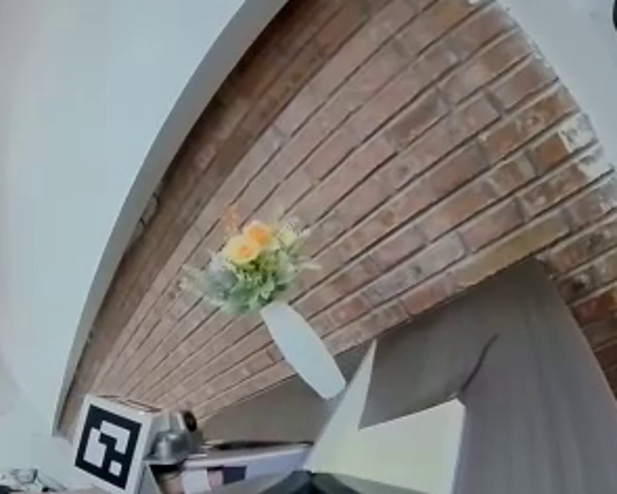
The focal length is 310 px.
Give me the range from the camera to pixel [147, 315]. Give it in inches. 44.5 inches
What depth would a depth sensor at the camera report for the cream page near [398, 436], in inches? 11.5 inches
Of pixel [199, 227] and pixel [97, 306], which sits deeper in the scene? Pixel [97, 306]
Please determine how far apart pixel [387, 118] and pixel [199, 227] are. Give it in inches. 22.2 inches
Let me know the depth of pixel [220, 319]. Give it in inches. 36.8 inches
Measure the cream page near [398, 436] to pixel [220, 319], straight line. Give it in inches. 29.2 inches
